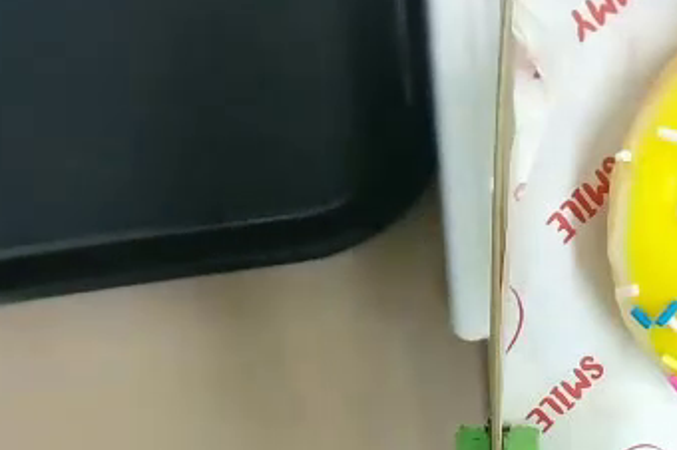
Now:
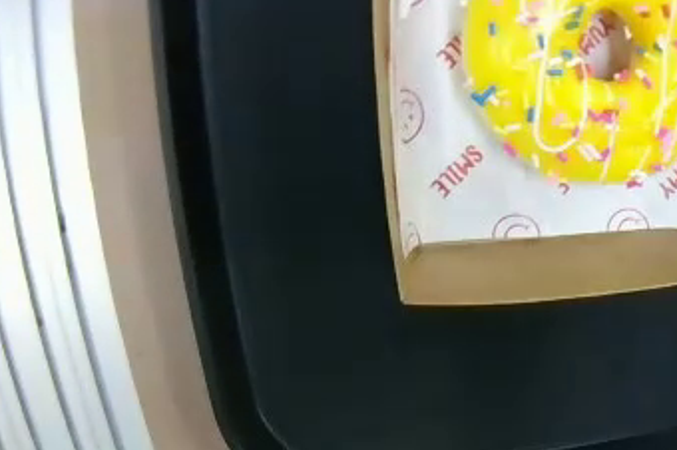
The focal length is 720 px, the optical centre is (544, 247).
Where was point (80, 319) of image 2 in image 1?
out of view
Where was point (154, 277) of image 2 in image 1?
out of view
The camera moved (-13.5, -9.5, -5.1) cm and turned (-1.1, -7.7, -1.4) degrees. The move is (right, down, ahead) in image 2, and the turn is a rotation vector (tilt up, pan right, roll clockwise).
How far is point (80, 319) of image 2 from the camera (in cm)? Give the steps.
Same point in image 1: out of view, so can't triangulate
Depth ≈ 35.1 cm
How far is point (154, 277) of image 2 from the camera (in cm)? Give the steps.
Same point in image 1: out of view, so can't triangulate
Depth ≈ 23.2 cm
